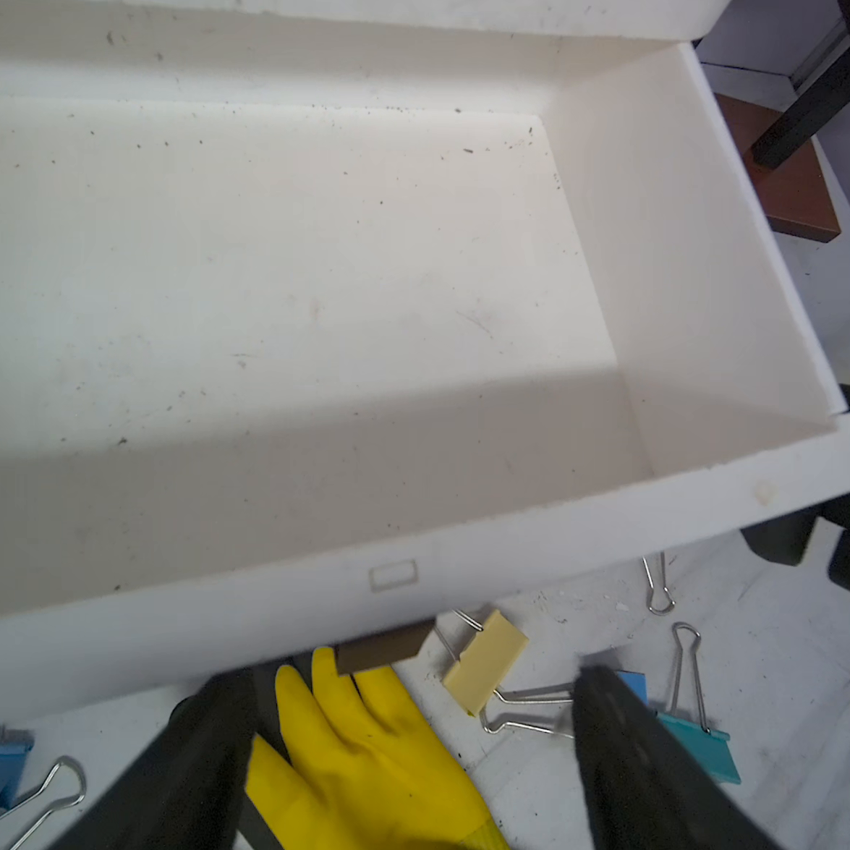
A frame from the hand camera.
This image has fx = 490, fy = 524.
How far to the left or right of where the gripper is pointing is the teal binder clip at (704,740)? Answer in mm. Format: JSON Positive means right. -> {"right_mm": 172}
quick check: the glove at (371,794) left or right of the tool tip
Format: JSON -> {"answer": "left"}
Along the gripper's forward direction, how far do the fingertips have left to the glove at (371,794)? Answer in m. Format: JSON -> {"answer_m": 0.074}
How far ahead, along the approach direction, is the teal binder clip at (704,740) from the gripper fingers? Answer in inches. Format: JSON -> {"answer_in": 4.7}
